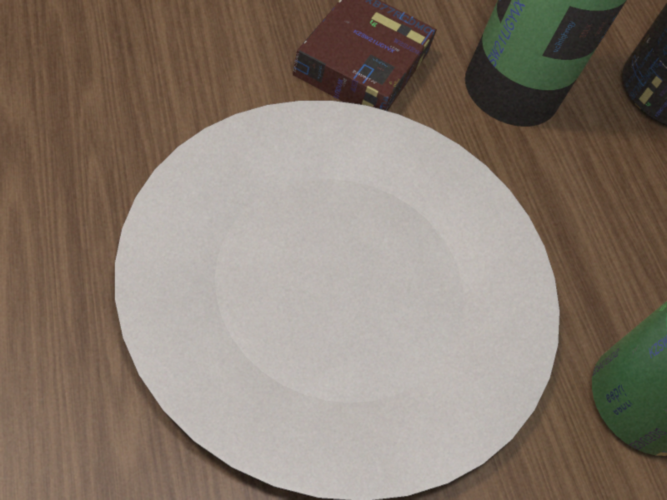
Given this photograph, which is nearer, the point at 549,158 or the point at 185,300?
the point at 185,300

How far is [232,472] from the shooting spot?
1.322 feet

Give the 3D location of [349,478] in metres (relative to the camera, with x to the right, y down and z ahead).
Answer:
(0.008, 0.119, 0.396)

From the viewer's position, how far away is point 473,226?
0.501 meters

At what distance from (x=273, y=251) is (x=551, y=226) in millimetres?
195

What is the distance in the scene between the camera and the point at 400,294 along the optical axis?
47.2 cm

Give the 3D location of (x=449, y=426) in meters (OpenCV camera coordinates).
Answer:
(0.065, 0.098, 0.424)

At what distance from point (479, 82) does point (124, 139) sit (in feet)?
0.842

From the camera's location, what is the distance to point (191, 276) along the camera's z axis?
0.449 metres

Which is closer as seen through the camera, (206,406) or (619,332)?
(206,406)

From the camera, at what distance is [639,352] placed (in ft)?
1.351

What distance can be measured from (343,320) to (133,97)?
0.213m

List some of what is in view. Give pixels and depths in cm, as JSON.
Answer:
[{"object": "plate", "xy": [337, 300], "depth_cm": 46.2}]

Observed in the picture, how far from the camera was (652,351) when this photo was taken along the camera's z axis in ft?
1.311

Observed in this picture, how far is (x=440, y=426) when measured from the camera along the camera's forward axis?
424mm

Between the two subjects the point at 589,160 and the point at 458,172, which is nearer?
the point at 458,172

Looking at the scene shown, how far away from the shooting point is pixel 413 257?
48.8cm

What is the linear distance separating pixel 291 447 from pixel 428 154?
0.225m
